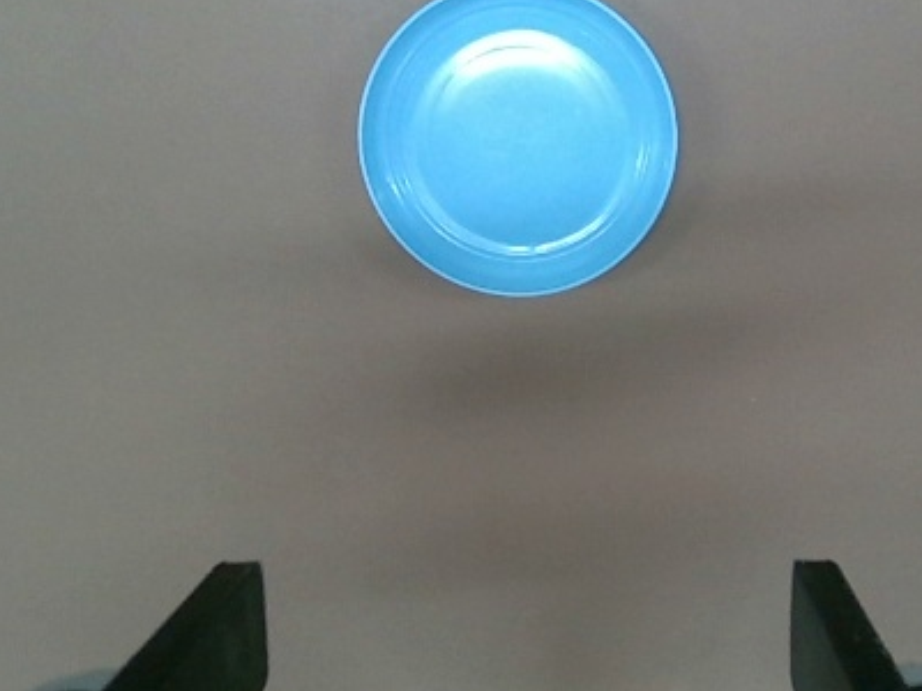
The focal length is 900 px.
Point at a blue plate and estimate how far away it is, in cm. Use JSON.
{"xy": [517, 107], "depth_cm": 56.7}
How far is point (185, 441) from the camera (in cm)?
61.5
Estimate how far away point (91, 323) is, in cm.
59.5
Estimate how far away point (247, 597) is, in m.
0.144
